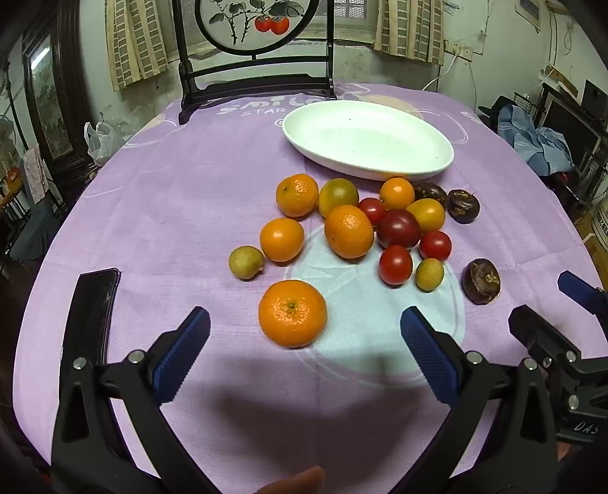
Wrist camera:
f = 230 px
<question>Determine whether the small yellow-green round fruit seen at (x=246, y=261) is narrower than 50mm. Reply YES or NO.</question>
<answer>YES.</answer>
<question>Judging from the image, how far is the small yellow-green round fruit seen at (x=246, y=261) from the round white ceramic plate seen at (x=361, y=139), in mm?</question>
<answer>269mm.</answer>
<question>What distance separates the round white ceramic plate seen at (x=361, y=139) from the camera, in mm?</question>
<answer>331mm.</answer>
